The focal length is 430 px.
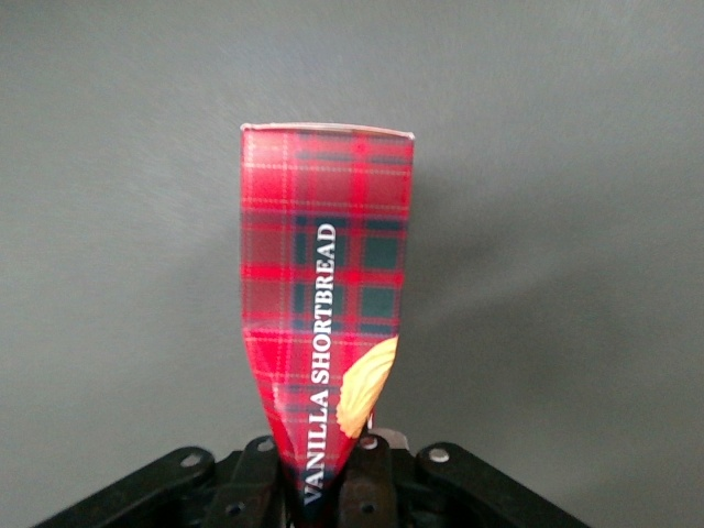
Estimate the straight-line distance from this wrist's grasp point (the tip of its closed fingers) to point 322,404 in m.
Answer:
0.059

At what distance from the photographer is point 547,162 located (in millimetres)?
223

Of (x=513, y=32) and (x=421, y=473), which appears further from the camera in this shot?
(x=513, y=32)

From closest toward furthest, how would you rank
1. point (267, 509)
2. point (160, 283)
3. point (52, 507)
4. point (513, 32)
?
1. point (267, 509)
2. point (513, 32)
3. point (160, 283)
4. point (52, 507)

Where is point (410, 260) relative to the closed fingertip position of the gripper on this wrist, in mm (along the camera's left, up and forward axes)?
(-42, 58, 69)

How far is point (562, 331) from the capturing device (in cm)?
23.8

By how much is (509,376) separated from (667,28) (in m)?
0.195

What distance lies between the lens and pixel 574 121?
0.718 ft

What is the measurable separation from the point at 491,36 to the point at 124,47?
18.7 cm

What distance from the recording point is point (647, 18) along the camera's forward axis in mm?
210

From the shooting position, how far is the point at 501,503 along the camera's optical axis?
0.297ft

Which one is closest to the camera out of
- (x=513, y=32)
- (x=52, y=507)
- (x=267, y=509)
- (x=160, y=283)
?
(x=267, y=509)

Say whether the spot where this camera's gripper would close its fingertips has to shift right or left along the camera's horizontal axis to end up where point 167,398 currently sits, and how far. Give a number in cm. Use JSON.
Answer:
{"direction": "left", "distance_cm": 9.8}

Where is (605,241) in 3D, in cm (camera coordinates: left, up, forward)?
(-13.5, 1.5, 22.9)

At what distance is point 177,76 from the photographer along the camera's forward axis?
8.66 inches

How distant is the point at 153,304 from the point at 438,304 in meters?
0.160

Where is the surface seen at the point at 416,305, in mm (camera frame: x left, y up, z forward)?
(-34, -20, 237)

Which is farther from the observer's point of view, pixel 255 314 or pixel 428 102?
pixel 428 102

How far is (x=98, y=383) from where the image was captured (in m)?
0.249

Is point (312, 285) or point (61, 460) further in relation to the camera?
point (61, 460)

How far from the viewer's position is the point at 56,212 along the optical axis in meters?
0.233

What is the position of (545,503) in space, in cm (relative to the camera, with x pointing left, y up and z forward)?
(-4.1, -5.0, 9.1)

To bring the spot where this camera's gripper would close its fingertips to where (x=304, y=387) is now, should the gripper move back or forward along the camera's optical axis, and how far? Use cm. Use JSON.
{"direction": "back", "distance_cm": 5.6}

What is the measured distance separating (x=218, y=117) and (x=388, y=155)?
155mm

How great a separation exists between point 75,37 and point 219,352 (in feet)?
0.594

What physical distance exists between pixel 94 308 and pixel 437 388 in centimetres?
20.1

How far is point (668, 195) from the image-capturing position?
0.224m
